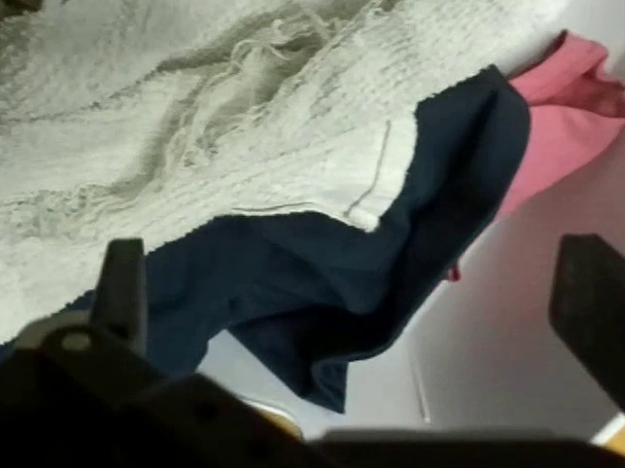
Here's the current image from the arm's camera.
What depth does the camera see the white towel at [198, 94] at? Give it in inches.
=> The depth is 11 inches.
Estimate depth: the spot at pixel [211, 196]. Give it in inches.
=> Somewhere near 12 inches.
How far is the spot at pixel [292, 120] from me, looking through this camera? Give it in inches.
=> 12 inches.
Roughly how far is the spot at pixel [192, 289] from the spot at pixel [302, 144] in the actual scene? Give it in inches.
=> Best guess: 4 inches.
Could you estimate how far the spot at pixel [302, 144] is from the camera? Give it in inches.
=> That's 12 inches.
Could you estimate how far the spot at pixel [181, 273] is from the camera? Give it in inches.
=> I'd estimate 15 inches.
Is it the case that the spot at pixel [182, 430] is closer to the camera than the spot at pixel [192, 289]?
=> Yes
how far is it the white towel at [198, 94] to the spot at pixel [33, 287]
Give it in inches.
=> Somewhere around 4 inches.
